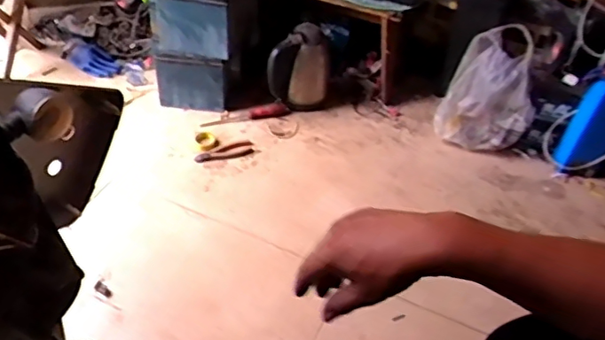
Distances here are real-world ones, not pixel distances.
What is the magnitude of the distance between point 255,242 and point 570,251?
0.873 m

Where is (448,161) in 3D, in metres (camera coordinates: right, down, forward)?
(0.415, -0.024, 1.626)

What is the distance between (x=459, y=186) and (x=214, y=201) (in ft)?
2.191

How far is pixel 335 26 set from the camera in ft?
5.616

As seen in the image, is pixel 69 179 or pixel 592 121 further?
pixel 592 121

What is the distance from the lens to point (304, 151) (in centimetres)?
156.3

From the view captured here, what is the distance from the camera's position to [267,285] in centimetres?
121.5

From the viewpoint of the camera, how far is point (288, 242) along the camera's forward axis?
1305 millimetres

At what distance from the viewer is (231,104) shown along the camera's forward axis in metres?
1.808

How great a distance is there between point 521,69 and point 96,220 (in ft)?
3.878

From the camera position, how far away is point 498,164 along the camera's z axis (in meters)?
1.648

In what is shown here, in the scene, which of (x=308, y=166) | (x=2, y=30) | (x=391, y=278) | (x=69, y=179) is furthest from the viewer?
(x=2, y=30)

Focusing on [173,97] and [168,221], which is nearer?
[168,221]

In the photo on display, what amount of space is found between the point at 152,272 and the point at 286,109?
671mm

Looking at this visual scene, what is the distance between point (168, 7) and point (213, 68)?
0.693 ft

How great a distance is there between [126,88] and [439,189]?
924mm

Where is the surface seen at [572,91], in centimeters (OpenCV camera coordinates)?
(75.6, -22.0, 160.2)

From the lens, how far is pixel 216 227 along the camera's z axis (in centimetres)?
130.7

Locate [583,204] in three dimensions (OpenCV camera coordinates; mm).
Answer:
(757, 95, 1543)

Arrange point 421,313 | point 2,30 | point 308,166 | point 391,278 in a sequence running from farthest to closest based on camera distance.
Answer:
point 2,30 > point 308,166 > point 421,313 > point 391,278

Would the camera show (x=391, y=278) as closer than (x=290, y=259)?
Yes

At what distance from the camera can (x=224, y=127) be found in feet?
5.163

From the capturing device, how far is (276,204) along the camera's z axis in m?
1.387
